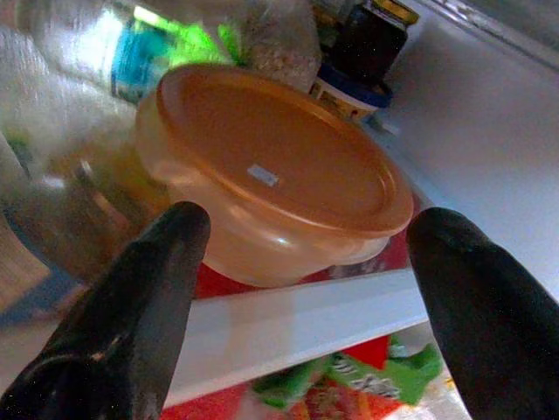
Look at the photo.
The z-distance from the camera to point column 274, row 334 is 5.6in.
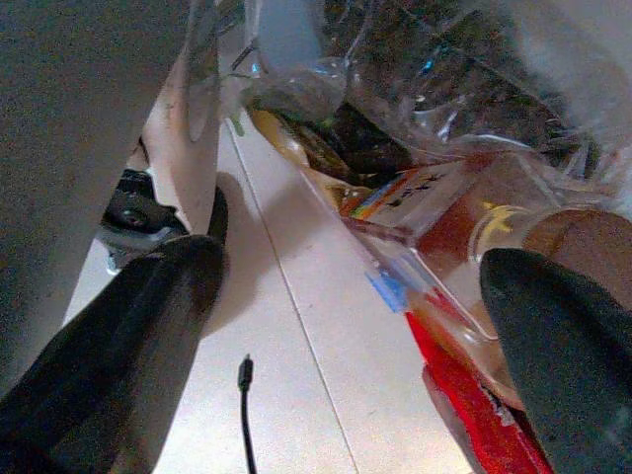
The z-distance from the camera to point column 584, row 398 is 2.6in.
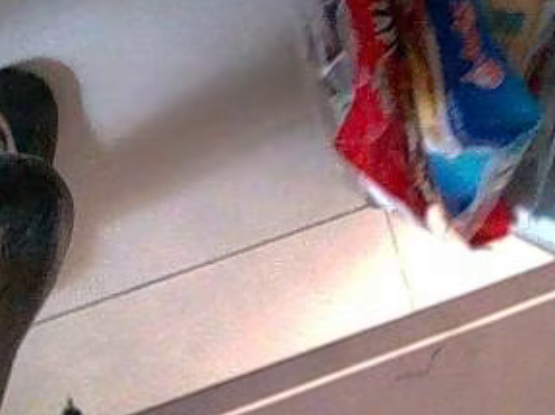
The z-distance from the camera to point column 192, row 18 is 23.2in.
